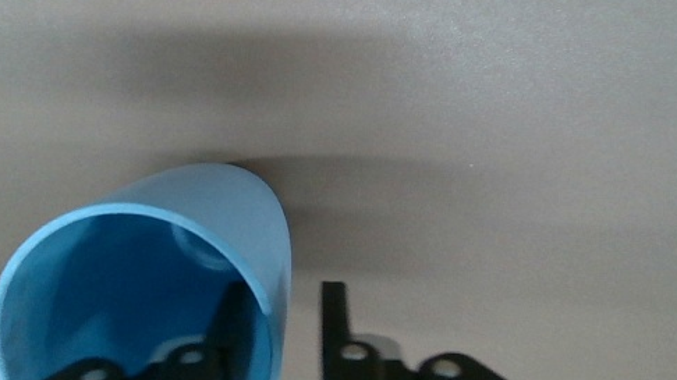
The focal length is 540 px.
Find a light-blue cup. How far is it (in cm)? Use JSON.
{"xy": [127, 274], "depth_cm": 21.2}
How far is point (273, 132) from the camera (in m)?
0.238
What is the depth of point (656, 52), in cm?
22.2
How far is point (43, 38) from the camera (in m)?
0.239
